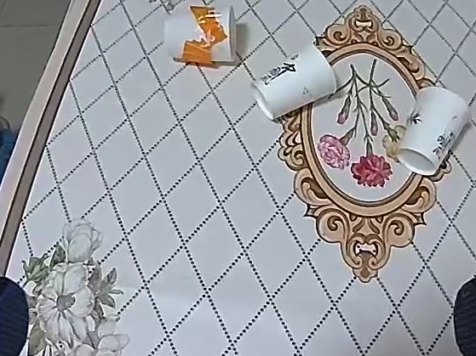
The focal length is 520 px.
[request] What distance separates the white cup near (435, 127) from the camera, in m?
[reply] Approx. 0.592m.
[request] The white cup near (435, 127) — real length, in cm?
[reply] Approx. 11.0cm.
